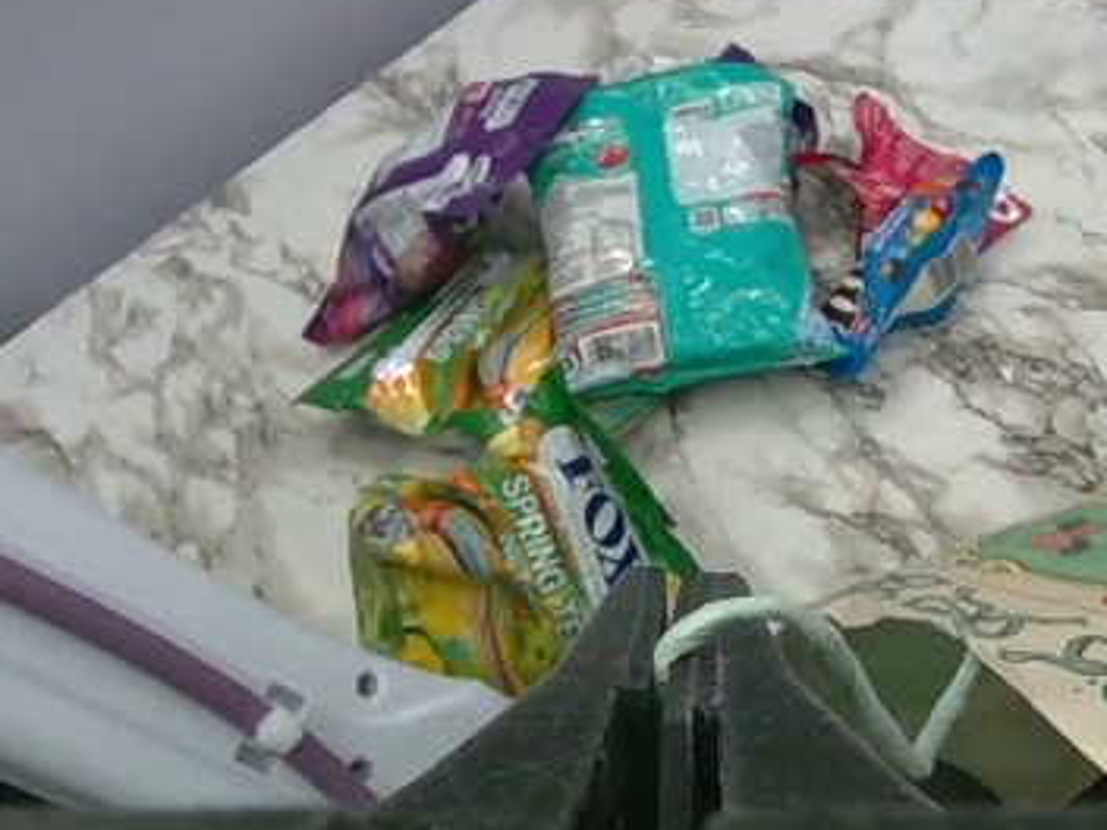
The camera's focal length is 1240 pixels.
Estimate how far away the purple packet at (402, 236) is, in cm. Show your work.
Real size ≈ 16.8 cm
Edge pixels: (321, 345), (523, 76)
Size in pixels = sqrt((523 - 321)^2 + (345 - 76)^2) = 336 px
Depth = focal length * real size / size in pixels = 1240 * 16.8 / 336 = 62.0 cm
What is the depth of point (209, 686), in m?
0.231
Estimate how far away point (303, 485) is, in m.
0.587
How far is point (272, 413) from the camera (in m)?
0.619
